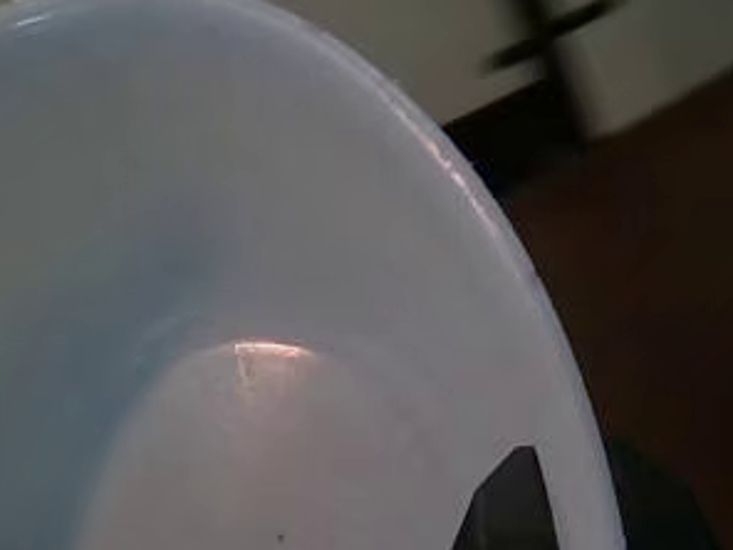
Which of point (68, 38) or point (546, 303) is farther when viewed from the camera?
point (68, 38)

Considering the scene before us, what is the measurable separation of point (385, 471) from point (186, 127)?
0.155ft

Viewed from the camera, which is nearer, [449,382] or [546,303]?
[546,303]

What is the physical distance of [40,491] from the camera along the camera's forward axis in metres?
0.152

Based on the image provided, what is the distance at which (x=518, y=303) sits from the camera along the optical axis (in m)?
0.079

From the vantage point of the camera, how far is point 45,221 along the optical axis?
0.454 ft

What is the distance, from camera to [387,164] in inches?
3.69

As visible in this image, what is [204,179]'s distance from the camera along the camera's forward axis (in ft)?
0.415

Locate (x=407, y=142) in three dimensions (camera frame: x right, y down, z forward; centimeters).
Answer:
(0.4, -1.1, 8.7)

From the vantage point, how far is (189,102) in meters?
0.118

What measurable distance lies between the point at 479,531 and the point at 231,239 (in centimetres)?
6.2

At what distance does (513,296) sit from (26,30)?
0.071m

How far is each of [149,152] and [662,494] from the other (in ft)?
0.248

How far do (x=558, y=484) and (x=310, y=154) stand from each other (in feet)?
0.165

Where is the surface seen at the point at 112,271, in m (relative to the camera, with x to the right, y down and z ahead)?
(-0.034, 0.000, 0.142)

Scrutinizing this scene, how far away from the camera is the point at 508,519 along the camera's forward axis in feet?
0.265

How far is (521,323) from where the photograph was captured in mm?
78

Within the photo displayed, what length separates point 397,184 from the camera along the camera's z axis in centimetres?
9.4

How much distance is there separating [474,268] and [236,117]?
4.4 cm

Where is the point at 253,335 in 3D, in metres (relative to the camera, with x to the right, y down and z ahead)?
(-0.015, 0.008, 0.138)
